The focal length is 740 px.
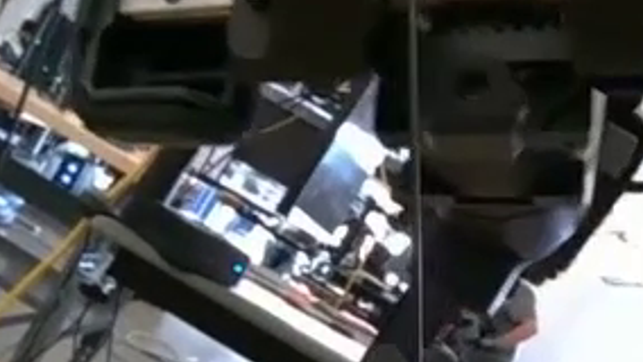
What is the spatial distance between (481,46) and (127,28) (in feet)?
0.279

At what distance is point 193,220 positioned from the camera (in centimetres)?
96.9

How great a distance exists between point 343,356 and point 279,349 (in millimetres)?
85

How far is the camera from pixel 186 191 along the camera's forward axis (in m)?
1.080

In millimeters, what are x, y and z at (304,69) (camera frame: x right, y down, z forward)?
(-3, -23, 154)

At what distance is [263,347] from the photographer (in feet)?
2.956

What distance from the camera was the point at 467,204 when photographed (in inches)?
8.45

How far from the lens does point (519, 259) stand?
9.76 inches

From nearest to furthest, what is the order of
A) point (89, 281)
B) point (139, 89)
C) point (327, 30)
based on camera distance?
point (327, 30), point (139, 89), point (89, 281)

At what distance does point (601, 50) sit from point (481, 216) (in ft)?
0.298

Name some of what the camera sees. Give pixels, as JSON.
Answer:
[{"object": "thin black zip tie", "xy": [417, 179]}]

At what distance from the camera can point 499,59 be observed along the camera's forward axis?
0.168 meters

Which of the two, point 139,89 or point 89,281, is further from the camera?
point 89,281

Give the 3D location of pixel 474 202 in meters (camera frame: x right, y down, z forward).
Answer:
(0.044, 0.006, 0.212)

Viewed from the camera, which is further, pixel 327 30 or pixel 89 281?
pixel 89 281

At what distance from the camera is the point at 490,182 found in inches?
7.73

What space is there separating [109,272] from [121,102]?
85.0cm

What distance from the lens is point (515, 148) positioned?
0.177 m
